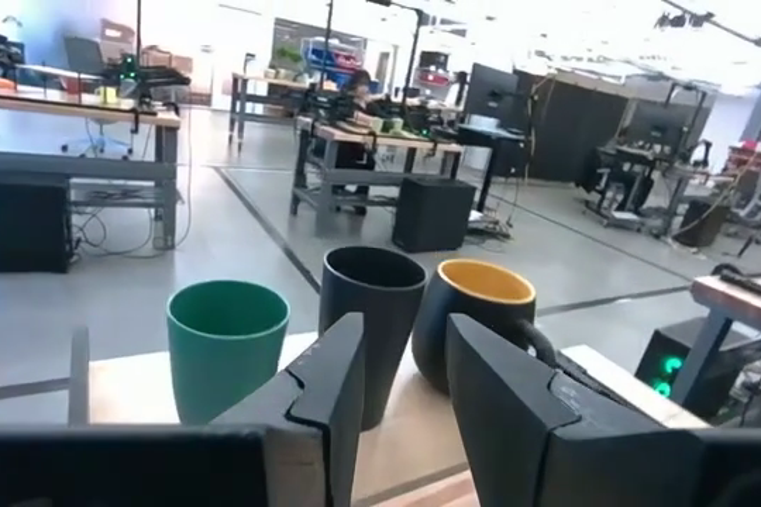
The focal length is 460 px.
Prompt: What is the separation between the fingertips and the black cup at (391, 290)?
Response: 193 mm

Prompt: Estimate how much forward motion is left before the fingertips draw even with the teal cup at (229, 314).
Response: 202 mm

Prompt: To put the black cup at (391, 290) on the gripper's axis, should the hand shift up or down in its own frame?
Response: down

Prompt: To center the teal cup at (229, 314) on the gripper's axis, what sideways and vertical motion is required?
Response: left by 114 mm, then down by 98 mm

